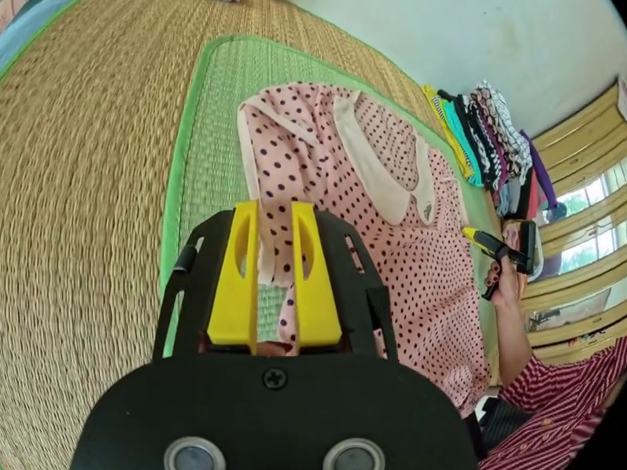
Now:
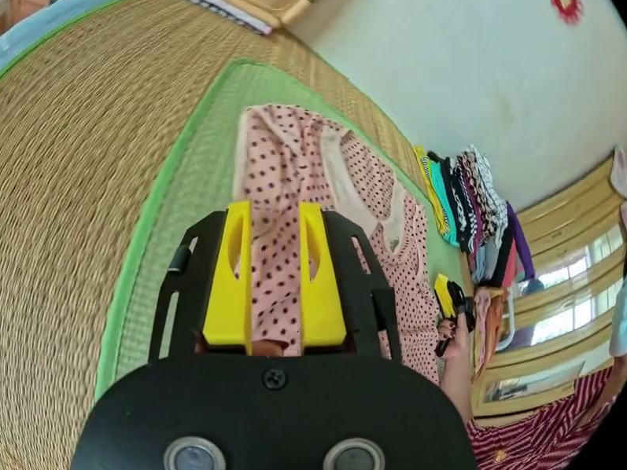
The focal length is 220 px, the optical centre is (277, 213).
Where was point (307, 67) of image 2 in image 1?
[294, 25]
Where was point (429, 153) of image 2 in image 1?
[440, 92]
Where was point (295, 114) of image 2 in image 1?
[299, 93]
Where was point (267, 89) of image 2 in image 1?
[258, 67]
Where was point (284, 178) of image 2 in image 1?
[307, 180]
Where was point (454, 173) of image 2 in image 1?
[469, 111]
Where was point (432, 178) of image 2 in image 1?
[447, 119]
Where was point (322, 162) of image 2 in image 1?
[342, 142]
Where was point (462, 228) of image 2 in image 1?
[487, 170]
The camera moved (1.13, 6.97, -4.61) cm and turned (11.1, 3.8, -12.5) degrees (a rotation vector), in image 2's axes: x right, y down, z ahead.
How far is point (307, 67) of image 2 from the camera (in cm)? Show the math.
In image 1: (294, 25)
Lens distortion: too large to triangulate
Estimated depth ≈ 54.7 cm
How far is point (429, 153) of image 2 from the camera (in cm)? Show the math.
In image 1: (440, 92)
Lens distortion: too large to triangulate
Estimated depth ≈ 87.1 cm
